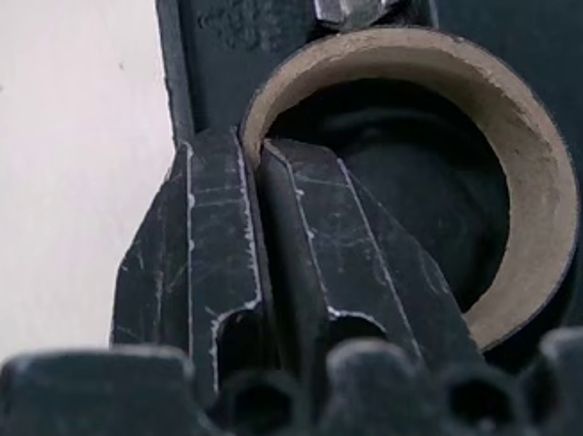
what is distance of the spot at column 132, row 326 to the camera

The z-distance from the camera to the spot at column 132, row 326 is 6.9 cm.

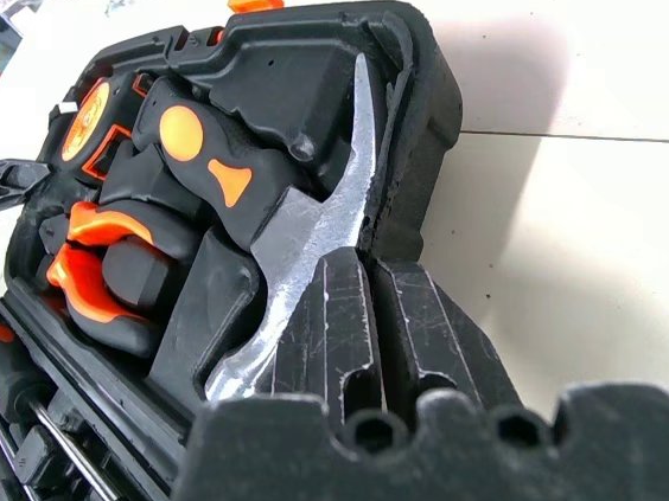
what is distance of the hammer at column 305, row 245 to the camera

The z-distance from the camera to the hammer at column 305, row 245 is 12.0 cm.

